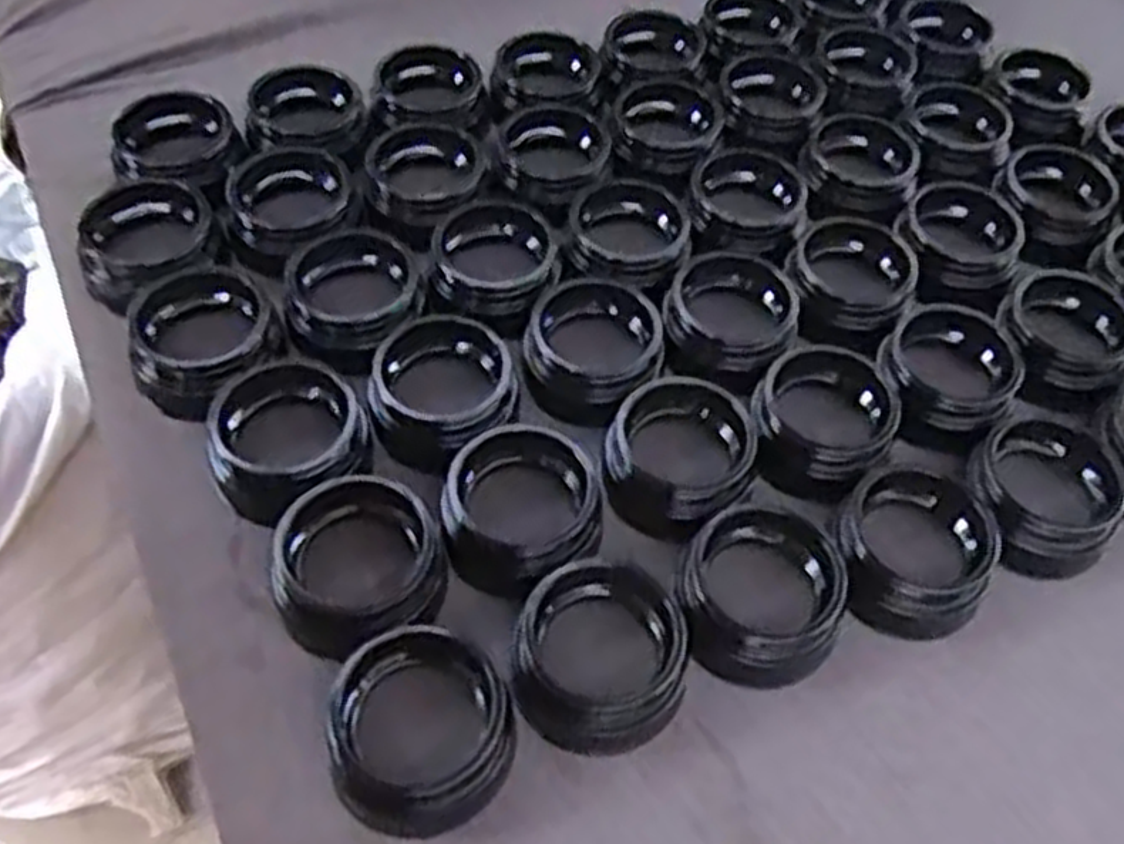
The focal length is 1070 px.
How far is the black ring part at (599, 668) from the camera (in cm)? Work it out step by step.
Edge pixels: (599, 558), (599, 755)
True size ≈ 7.3 cm
Size in pixels = 755 - 558 = 197 px
Distance = focal length · true size / size in pixels = 1070 · 7.3 / 197 = 39.6 cm
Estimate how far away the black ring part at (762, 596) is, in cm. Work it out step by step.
Edge pixels: (762, 505), (762, 690)
True size ≈ 7.1 cm
Size in pixels = 690 - 505 = 185 px
Distance = focal length · true size / size in pixels = 1070 · 7.1 / 185 = 41.1 cm
